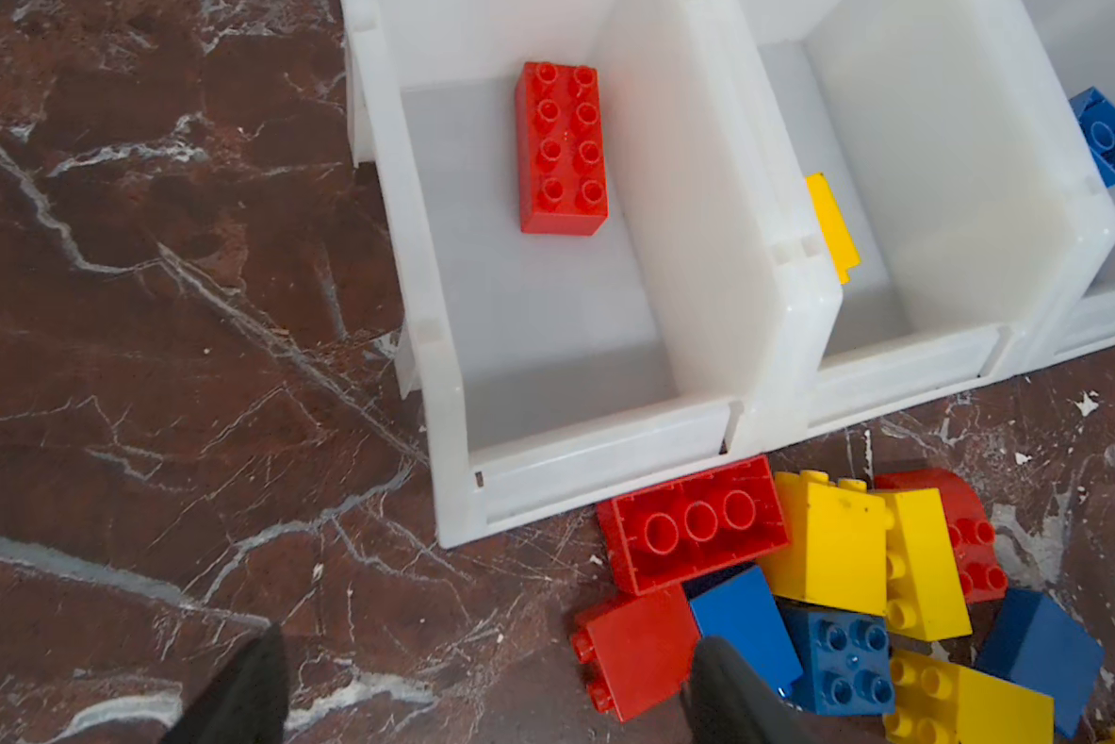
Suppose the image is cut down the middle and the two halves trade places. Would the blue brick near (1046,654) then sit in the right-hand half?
no

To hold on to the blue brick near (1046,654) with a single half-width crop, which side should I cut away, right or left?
left

